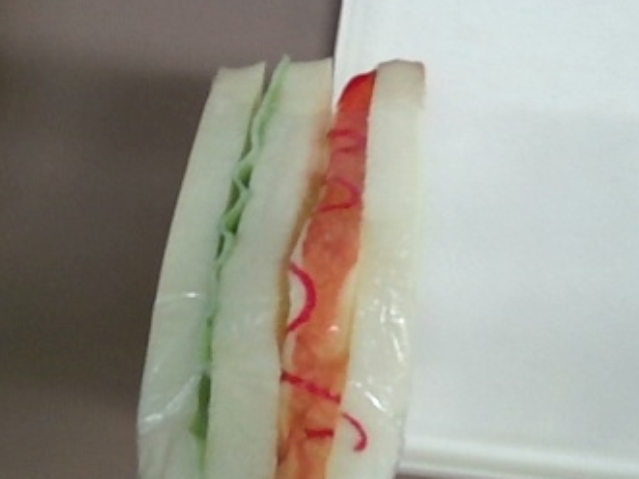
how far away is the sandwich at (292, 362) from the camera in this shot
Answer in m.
About 0.134m
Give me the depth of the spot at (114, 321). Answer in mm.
About 342mm
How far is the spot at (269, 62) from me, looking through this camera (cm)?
About 30.3cm
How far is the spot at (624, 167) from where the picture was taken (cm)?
About 30.8cm
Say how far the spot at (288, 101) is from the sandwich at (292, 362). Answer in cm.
About 6.4cm
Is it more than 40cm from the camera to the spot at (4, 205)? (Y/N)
N
